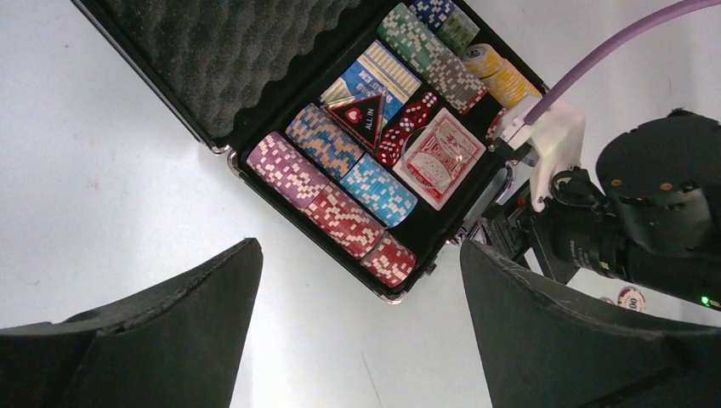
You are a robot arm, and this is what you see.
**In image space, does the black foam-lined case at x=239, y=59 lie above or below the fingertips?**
In the 2D image, the black foam-lined case at x=239, y=59 is above the fingertips.

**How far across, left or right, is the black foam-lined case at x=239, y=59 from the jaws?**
Around 9.0 cm to the left.

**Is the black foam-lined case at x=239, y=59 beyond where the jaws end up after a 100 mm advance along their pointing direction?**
yep

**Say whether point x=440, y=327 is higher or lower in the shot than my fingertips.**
Point x=440, y=327 is lower in the shot.

